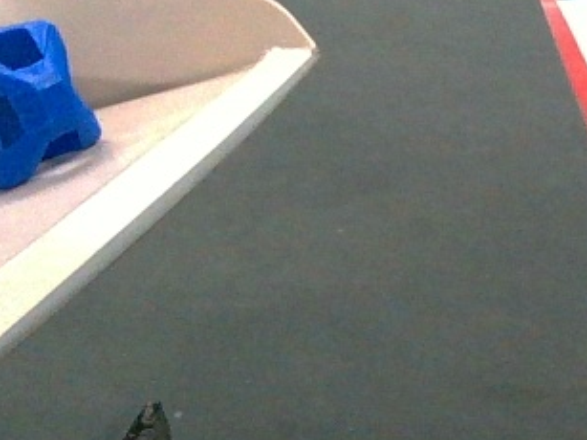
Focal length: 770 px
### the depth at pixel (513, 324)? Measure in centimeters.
I'd estimate 46.8 centimeters.

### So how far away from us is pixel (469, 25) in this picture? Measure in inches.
It's about 42.2 inches away.

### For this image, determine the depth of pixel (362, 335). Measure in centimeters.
Maybe 47.0 centimeters.

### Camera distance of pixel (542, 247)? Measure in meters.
About 0.549 meters.

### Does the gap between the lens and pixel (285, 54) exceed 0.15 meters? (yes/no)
Yes

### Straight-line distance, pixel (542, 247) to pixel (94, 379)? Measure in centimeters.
~32.1 centimeters

